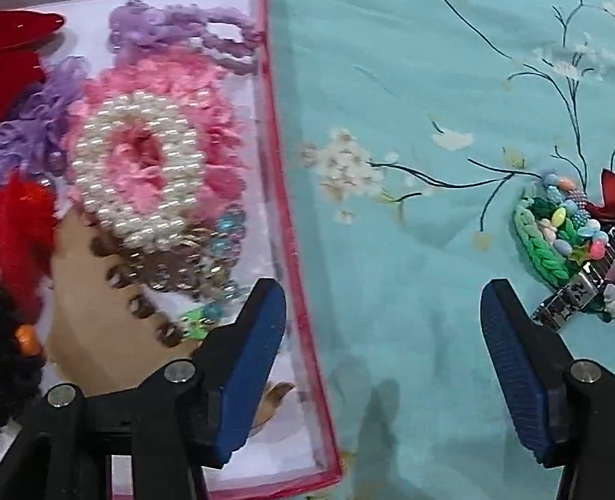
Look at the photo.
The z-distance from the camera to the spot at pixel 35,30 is 19.0 centimeters.
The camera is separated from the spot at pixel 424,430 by 17.8 centimeters.
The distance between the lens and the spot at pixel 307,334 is 16.2 centimeters.
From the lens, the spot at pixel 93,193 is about 15.1 centimeters away.
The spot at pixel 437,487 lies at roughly 16.6 centimeters from the camera.
